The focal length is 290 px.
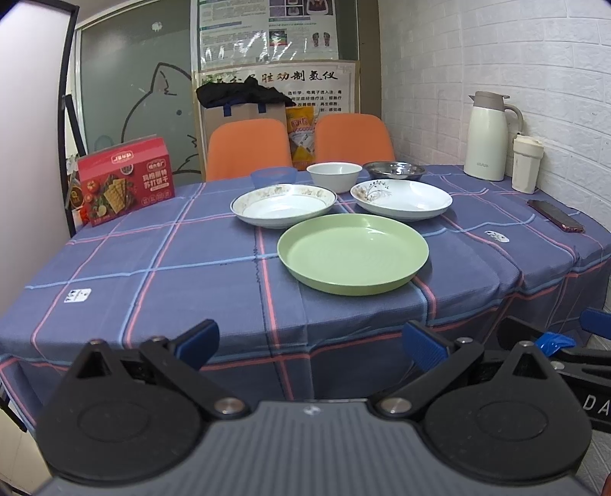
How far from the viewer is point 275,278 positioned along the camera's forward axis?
312 millimetres

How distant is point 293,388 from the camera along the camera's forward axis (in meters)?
0.266

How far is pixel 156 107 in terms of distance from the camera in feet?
4.384

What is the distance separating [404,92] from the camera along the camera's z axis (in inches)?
48.22

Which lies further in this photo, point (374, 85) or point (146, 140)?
point (374, 85)

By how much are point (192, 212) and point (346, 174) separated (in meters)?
0.311

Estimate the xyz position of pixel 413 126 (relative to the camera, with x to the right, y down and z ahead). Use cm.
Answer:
(47.8, -61.6, 123.2)

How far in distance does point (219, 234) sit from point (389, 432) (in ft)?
1.355

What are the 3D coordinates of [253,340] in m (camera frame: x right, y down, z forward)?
(-0.055, 0.078, 0.241)

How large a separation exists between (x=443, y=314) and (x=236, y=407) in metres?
0.265

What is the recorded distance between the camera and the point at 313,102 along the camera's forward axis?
4.855 feet

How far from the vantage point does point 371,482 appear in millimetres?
38

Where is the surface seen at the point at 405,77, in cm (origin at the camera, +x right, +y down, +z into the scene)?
(45.5, -88.8, 118.8)

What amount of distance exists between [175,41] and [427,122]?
4.780 feet

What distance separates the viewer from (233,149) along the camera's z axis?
1.089 m

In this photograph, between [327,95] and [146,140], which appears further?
[327,95]

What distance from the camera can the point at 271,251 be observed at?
367 millimetres

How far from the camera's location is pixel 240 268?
1.098 ft

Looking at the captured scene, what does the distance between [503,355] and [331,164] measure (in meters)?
0.591

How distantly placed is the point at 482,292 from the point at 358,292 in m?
0.147

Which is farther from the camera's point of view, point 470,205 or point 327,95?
point 327,95

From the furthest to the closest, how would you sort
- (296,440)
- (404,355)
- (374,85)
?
(374,85) → (404,355) → (296,440)

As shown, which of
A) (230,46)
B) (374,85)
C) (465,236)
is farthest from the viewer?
(374,85)
